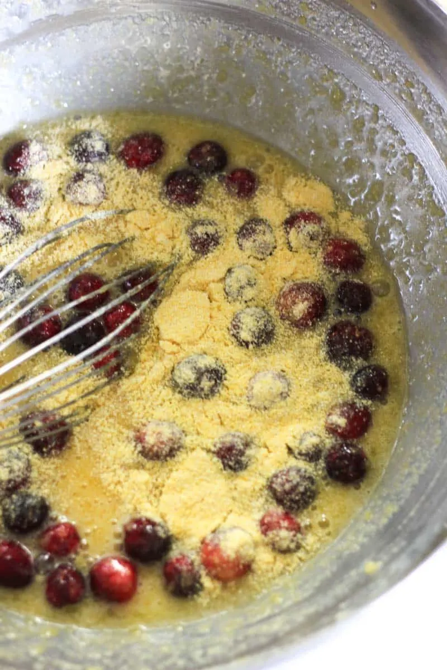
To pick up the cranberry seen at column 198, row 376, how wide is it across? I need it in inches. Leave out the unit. 0.5
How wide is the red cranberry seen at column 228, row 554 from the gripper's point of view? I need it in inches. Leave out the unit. 0.6
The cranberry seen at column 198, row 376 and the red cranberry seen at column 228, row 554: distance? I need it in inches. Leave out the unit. 2.1
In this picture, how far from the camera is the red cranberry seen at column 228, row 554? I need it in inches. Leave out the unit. 11.7
